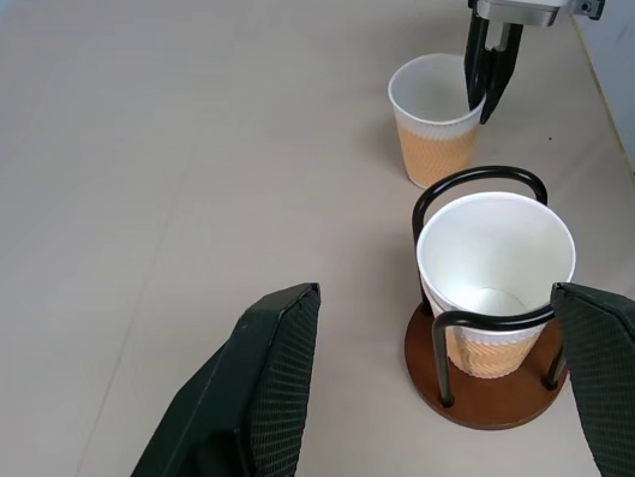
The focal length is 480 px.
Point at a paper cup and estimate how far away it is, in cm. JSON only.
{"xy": [433, 111], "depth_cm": 36.0}
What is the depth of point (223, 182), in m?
0.427
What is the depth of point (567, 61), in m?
0.443
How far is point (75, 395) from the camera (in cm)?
33.8
